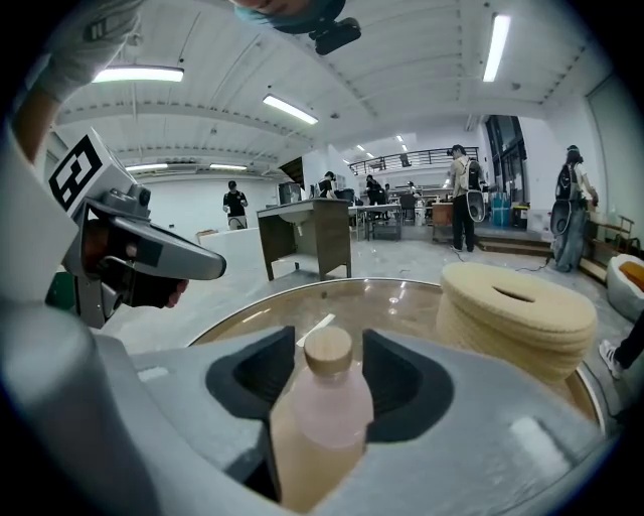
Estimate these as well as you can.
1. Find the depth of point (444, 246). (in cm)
237.4 centimeters.
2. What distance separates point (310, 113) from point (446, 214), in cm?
350.2 centimeters.
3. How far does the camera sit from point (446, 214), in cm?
240.0 centimeters.
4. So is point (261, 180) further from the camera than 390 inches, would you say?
No.
